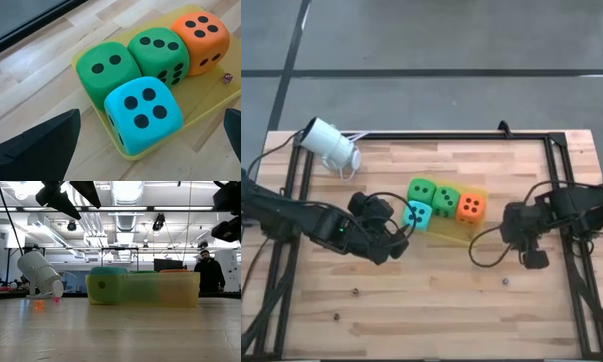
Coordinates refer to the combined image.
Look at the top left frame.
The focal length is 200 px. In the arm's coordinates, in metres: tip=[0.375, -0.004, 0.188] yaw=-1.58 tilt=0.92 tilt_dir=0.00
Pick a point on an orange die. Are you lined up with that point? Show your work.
Orange die: pixel (202, 32)
Going straight down, the gripper lands at: (144, 173)
Gap right in the picture ≈ 0.092 m
Gap up in the picture ≈ 0.189 m
Picture right, in the arm's axes = (cos(yaw), sin(yaw)) = (cos(-1.58), sin(-1.58)) = (-0.009, -1.000)
Picture up, in the arm's axes = (-sin(yaw), cos(yaw)) = (1.000, -0.009)
Move = gap right × picture right + gap up × picture up = 0.092 × (-0.009, -1.000) + 0.189 × (1.000, -0.009) = (0.188, -0.094) m
Goal = tip + move = (0.375, -0.004) + (0.188, -0.094) = (0.563, -0.098) m
Distance to move = √(0.188² + (-0.094)²) = 0.210 m
Lined up (within 0.02 m)? 0.210 ≥ 0.02, so no
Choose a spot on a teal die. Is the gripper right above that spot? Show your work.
Teal die: pixel (143, 110)
Going straight down, the gripper lands at: (144, 173)
Gap right in the picture ≈ -0.003 m
Gap up in the picture ≈ 0.055 m
Picture right, in the arm's axes = (cos(yaw), sin(yaw)) = (cos(-1.58), sin(-1.58)) = (-0.009, -1.000)
Picture up, in the arm's axes = (-sin(yaw), cos(yaw)) = (1.000, -0.009)
Move = gap right × picture right + gap up × picture up = -0.003 × (-0.009, -1.000) + 0.055 × (1.000, -0.009) = (0.055, 0.003) m
Goal = tip + move = (0.375, -0.004) + (0.055, 0.003) = (0.430, -0.001) m
Distance to move = √(0.055² + 0.003²) = 0.055 m
Lined up (within 0.02 m)? 0.055 ≥ 0.02, so no
